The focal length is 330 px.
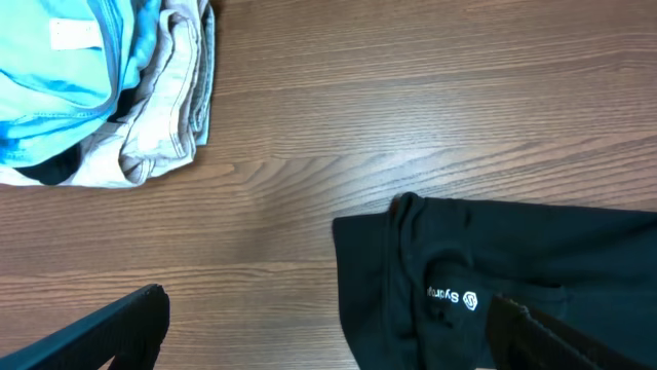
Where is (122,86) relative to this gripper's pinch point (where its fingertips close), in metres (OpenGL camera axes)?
(-0.177, 0.119, -0.189)

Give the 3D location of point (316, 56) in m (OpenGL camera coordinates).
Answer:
(-0.017, 0.163, -0.420)

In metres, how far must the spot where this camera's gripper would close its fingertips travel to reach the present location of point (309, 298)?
0.323

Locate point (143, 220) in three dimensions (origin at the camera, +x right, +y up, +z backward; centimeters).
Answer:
(-23.3, -4.3, -41.4)

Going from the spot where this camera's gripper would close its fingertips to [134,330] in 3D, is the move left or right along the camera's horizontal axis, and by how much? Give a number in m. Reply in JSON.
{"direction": "left", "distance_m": 0.046}

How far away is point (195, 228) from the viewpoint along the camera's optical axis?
411 millimetres

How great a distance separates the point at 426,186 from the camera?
40.4cm

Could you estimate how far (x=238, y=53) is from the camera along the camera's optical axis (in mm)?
423

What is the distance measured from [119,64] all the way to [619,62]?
1.803 feet

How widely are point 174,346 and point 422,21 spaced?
50.6 cm

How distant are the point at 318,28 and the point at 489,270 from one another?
1.158ft

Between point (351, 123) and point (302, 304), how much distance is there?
8.95 inches

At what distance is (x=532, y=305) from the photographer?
0.324 metres

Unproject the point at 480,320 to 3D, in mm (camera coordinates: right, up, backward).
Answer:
(150, -133, -328)

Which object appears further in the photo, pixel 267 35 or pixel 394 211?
pixel 267 35

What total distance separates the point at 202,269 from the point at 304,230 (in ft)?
0.439

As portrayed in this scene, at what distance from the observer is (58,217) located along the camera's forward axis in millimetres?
419

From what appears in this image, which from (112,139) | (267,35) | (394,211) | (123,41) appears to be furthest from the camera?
(267,35)

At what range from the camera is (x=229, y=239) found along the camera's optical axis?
1.340 feet

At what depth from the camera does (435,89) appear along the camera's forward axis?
411mm

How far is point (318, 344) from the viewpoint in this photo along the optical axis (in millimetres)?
397

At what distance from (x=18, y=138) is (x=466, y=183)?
1.454 ft

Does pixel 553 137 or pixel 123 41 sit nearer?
pixel 123 41

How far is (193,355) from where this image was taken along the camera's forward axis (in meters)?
0.401

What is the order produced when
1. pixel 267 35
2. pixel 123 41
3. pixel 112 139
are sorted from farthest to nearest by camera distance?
pixel 267 35, pixel 112 139, pixel 123 41

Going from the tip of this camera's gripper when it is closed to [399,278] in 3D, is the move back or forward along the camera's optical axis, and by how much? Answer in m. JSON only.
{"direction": "forward", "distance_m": 0.277}

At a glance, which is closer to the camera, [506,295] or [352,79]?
[506,295]
